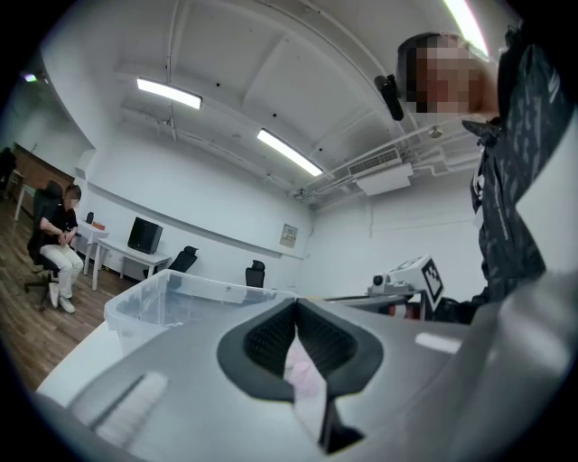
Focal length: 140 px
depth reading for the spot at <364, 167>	2.00 m
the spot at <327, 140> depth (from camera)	2.10 m
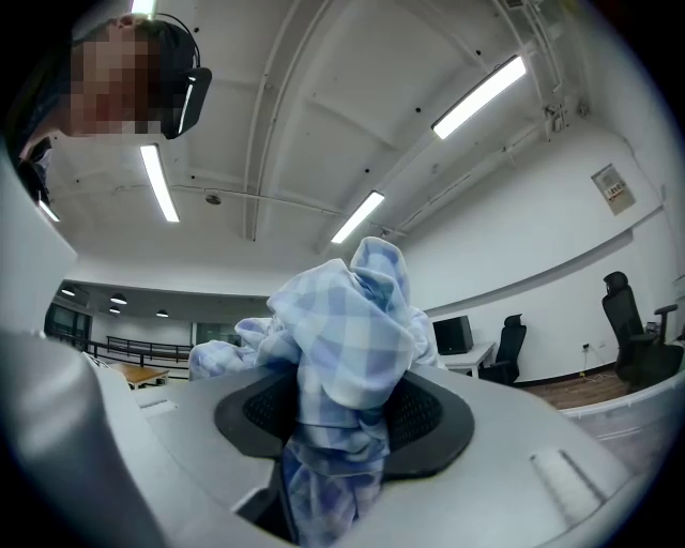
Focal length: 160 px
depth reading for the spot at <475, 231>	2.04 m
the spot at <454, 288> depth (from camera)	2.37 m
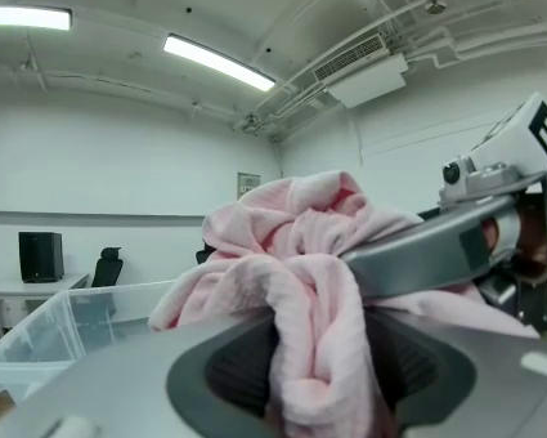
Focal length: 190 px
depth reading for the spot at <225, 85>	2.62 m
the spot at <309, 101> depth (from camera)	2.69 m
